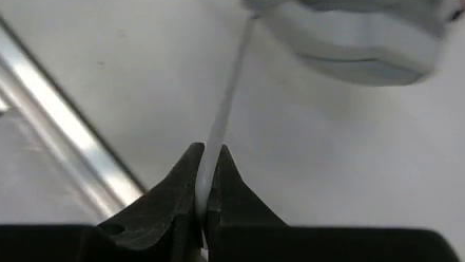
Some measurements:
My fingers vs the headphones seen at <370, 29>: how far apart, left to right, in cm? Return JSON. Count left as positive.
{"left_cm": -10.3}

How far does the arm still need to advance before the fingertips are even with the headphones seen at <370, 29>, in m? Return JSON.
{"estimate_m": 0.135}

